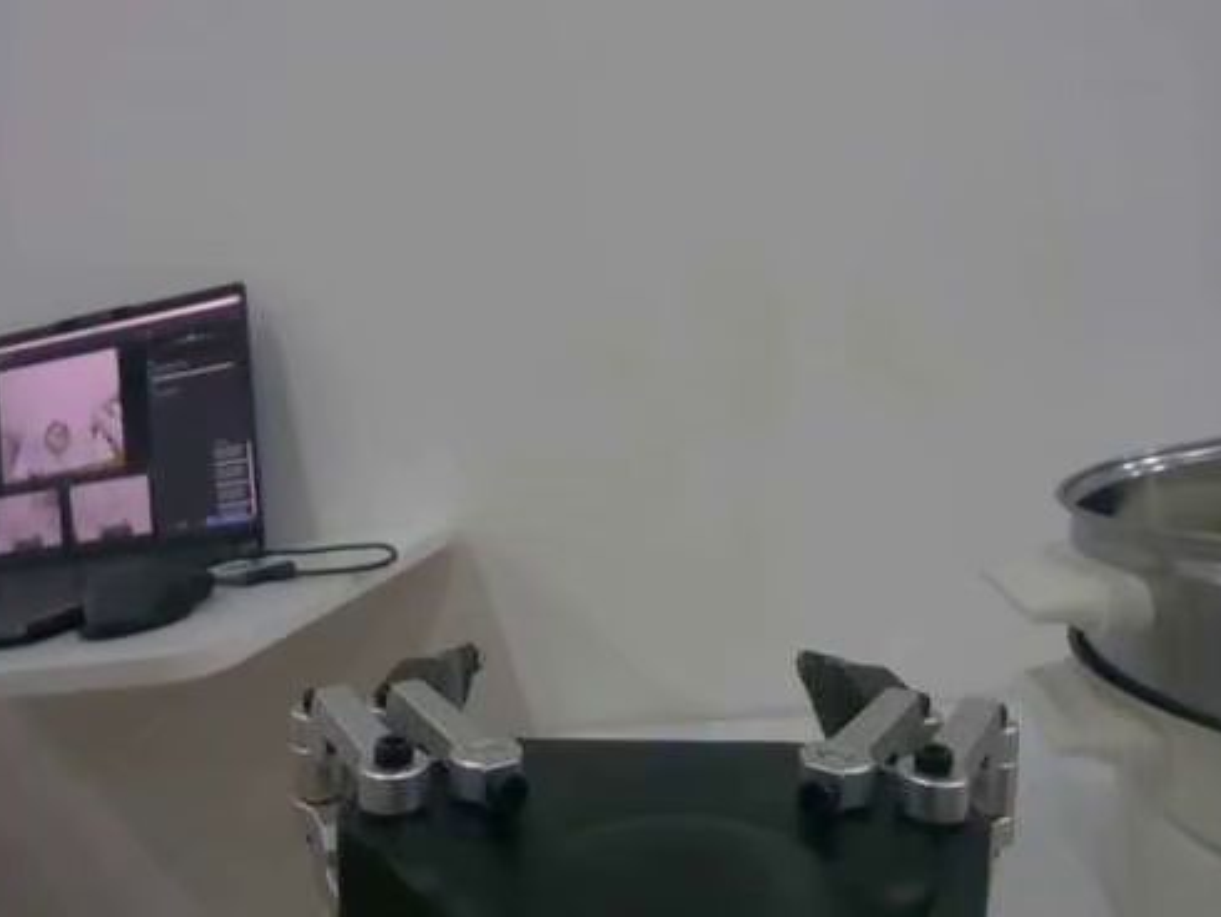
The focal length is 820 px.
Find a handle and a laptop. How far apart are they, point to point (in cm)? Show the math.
Handle: at (1067, 591), depth ~ 33.5 cm
Laptop: at (103, 399), depth ~ 81.1 cm
Difference in the image plane ~ 70.2 cm
Depth difference = 81.1 - 33.5 = 47.6 cm
Distance = sqrt(difference in the image plane**2 + depth difference**2) = sqrt(70.2**2 + 47.6**2) = 84.8 cm
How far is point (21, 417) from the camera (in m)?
0.836
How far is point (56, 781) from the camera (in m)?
0.916
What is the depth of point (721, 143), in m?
0.691
